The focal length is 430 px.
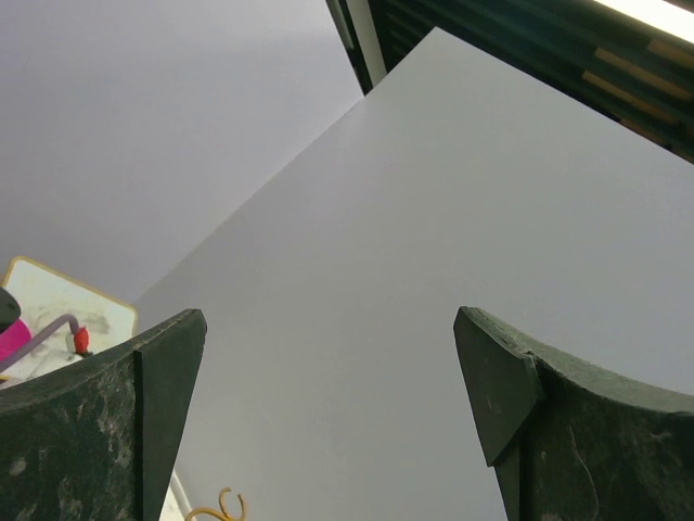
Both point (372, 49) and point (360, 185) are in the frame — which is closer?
point (360, 185)

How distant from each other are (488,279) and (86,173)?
834mm

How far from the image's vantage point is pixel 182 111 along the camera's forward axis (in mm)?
877

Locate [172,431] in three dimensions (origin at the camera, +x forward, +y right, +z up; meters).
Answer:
(0.121, -0.050, -0.048)

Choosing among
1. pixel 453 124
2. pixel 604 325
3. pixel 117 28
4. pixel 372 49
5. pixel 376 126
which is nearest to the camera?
pixel 117 28

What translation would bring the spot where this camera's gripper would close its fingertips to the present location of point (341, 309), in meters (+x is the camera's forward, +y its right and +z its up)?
(0.803, -0.011, -0.087)

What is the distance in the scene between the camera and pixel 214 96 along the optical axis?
89.8 cm

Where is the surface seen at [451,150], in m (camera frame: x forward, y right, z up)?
(1.012, 0.243, 0.266)

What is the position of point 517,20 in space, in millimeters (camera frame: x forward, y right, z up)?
(2259, 903, 1296)

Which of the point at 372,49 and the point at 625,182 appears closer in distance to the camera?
the point at 625,182

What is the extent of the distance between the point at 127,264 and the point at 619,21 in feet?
6.79

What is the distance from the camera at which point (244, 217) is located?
3.721ft

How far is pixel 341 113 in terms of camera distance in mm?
1151

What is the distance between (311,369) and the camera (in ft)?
3.03

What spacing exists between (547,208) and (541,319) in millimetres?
237

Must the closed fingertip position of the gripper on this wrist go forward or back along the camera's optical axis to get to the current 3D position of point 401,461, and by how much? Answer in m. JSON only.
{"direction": "forward", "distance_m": 0.651}

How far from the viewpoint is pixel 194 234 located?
3.671 feet

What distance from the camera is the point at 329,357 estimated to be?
36.21 inches

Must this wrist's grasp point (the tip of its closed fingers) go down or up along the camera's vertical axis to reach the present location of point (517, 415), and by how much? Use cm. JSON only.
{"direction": "down", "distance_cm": 1.7}

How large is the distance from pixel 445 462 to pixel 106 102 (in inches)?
35.66

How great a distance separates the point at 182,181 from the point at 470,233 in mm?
662

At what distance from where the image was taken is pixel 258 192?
115.1cm

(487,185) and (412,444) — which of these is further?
(487,185)

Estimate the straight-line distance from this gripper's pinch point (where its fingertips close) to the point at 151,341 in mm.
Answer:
60

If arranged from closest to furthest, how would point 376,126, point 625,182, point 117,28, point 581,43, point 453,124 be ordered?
point 117,28 → point 625,182 → point 453,124 → point 376,126 → point 581,43

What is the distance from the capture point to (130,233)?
993mm

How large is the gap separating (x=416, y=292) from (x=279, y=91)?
559 mm
